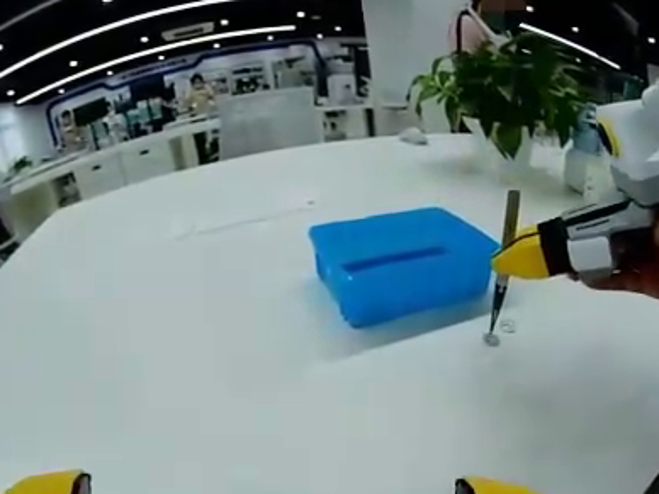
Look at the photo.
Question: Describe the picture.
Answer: A yellow-tipped gripper holds a slim, pointed tool over small round pieces on a white table, beside a blue plastic container, with a leafy plant and a bright room with people behind.

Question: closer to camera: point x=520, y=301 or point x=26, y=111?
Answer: point x=520, y=301

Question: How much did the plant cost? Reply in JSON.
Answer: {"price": null, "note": "can't tell from the photo"}

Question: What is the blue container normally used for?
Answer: Storing or holding items

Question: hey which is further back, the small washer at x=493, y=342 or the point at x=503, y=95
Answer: the point at x=503, y=95

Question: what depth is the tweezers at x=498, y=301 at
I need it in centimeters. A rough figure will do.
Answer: 27cm

